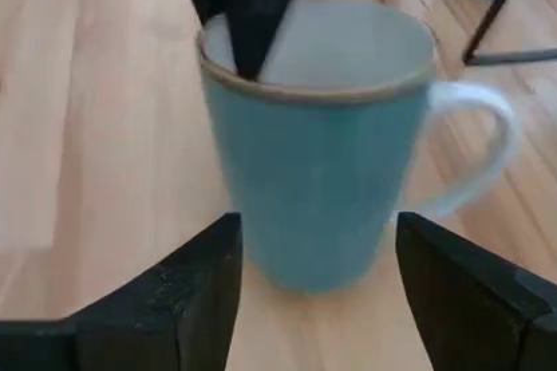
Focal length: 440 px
Going by the picture from the wrist, should the gripper shift up or shift down to point at the pale teal mug seen at 317,126? up
Tell me the distance from the camera to the handle seen at 451,200. 27.8 centimeters
How far forward is the pale teal mug seen at 317,126, measured from the fingertips along where the gripper points? 4.6 centimeters
Is the tool tip left of the handle seen at 451,200? yes
